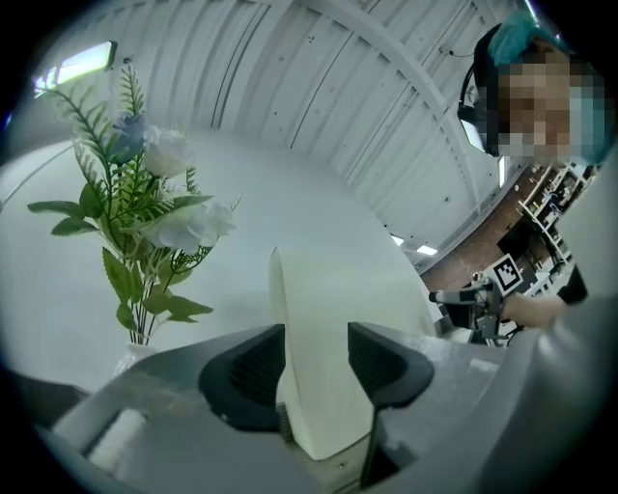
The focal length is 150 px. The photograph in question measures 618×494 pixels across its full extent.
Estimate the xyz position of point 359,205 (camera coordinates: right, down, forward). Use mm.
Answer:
(277, -281, 844)

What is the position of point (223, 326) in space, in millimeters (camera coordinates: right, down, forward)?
(-131, 108, 176)

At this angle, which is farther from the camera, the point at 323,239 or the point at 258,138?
the point at 258,138

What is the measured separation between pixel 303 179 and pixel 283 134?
81.1cm

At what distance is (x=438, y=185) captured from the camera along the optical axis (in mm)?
1991

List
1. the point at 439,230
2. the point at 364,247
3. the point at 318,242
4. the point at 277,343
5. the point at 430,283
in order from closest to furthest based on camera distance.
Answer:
the point at 277,343 < the point at 318,242 < the point at 364,247 < the point at 439,230 < the point at 430,283

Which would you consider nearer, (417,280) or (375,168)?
(417,280)

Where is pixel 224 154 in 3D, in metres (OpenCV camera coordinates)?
(-0.422, -0.457, 0.544)

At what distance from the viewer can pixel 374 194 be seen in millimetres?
1885

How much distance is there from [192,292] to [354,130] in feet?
5.69

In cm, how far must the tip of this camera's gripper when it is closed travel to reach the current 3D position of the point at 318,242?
30.8

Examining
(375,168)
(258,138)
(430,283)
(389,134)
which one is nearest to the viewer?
(258,138)

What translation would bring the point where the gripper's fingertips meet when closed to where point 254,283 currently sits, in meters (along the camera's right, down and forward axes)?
(-0.115, 0.003, 0.136)

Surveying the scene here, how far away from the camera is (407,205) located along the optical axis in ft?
7.33

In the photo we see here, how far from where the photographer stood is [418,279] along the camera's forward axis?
0.56 meters

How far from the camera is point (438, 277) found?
4028 millimetres

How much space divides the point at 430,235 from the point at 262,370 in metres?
4.58

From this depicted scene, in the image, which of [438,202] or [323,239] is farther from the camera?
[438,202]

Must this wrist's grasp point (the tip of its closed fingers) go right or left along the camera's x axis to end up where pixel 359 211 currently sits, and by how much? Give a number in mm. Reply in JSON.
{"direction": "right", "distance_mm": 240}

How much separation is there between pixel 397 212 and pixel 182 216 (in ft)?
9.13

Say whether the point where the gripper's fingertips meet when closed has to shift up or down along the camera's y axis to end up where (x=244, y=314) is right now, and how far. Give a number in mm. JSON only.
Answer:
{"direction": "down", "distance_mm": 44}

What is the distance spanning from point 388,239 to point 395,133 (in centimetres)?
150.0

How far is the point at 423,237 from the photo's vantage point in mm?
3293

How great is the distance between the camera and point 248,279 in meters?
0.24

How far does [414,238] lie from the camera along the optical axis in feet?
10.52

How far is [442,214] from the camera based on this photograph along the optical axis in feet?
8.91

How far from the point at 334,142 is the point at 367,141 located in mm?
382
